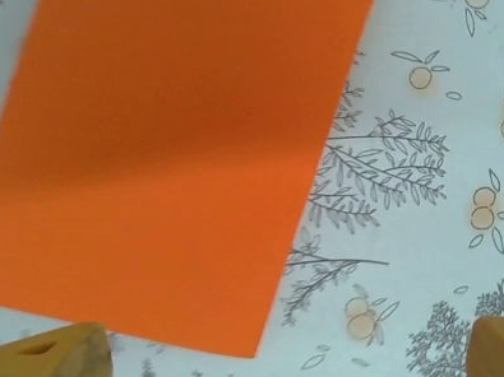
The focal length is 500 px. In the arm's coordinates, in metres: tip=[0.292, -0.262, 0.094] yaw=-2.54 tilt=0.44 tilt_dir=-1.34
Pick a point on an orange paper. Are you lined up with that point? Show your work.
Orange paper: pixel (204, 4)
Going straight down, the gripper lands at: (250, 254)
Gap right in the picture ≈ -0.013 m
Gap up in the picture ≈ 0.082 m
Picture right, in the arm's axes = (cos(yaw), sin(yaw)) = (cos(-2.54), sin(-2.54)) = (-0.824, -0.566)
Picture up, in the arm's axes = (-sin(yaw), cos(yaw)) = (0.566, -0.824)
Move = gap right · picture right + gap up · picture up = -0.013 · (-0.824, -0.566) + 0.082 · (0.566, -0.824) = (0.057, -0.060) m
Goal = tip + move = (0.292, -0.262) + (0.057, -0.060) = (0.349, -0.322) m
Distance to move = √(0.057² + (-0.060)²) = 0.083 m
Lined up (within 0.02 m)? 0.083 ≥ 0.02, so no
